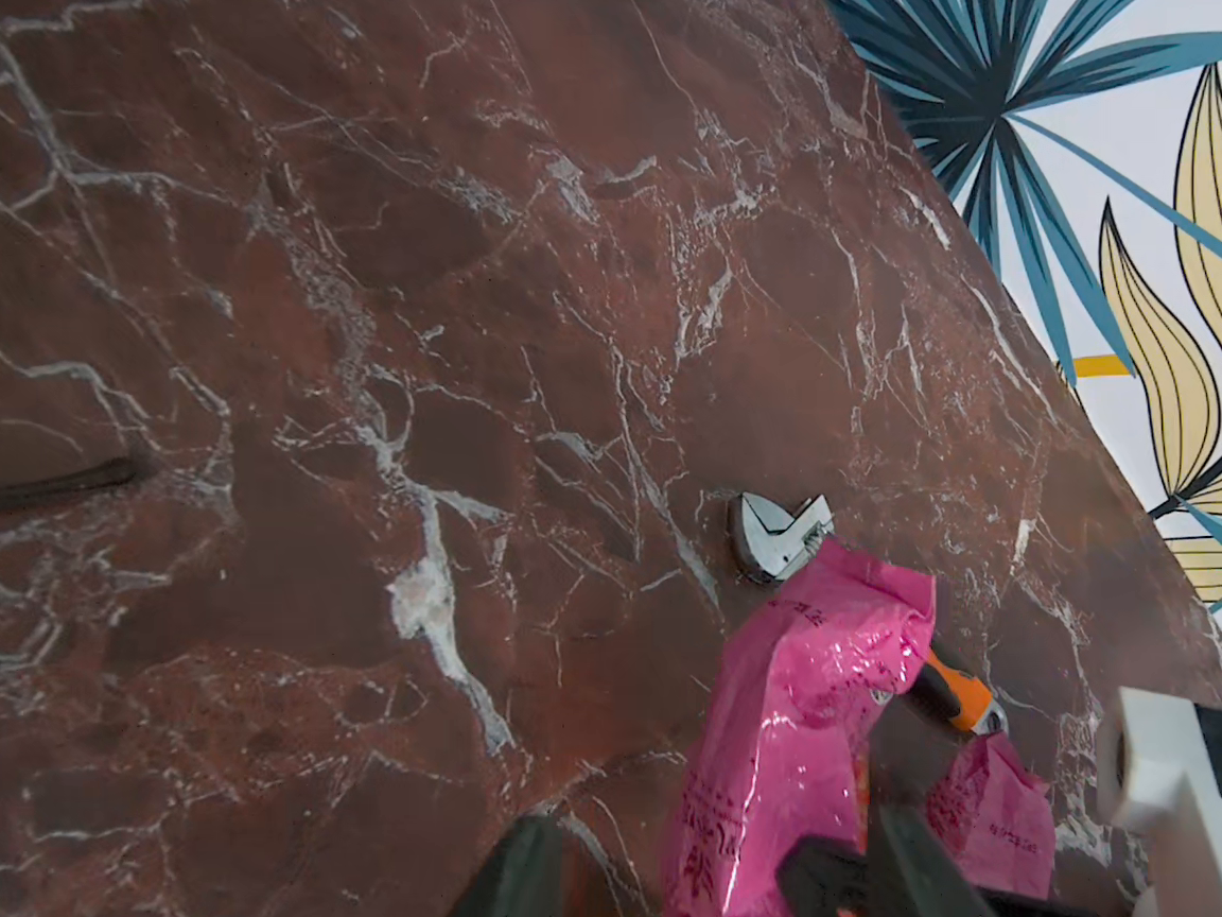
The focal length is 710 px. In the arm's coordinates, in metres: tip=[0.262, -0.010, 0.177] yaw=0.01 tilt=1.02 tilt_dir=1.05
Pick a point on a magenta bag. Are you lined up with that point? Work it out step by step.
Magenta bag: pixel (832, 649)
Where the gripper would land if lowered vertically: (362, 771)
Gap right in the picture ~ 0.088 m
Gap up in the picture ~ 0.031 m
Picture right, in the arm's axes = (cos(yaw), sin(yaw)) = (cos(0.01), sin(0.01)) = (1.000, 0.010)
Picture up, in the arm's axes = (-sin(yaw), cos(yaw)) = (-0.010, 1.000)
Move = gap right * picture right + gap up * picture up = 0.088 * (1.000, 0.010) + 0.031 * (-0.010, 1.000) = (0.088, 0.032) m
New position = tip + move = (0.262, -0.010) + (0.088, 0.032) = (0.350, 0.022) m
Length of the move = sqrt(0.088**2 + 0.032**2) = 0.094 m
Lined up (within 0.02 m)? 0.094 >= 0.02, so no
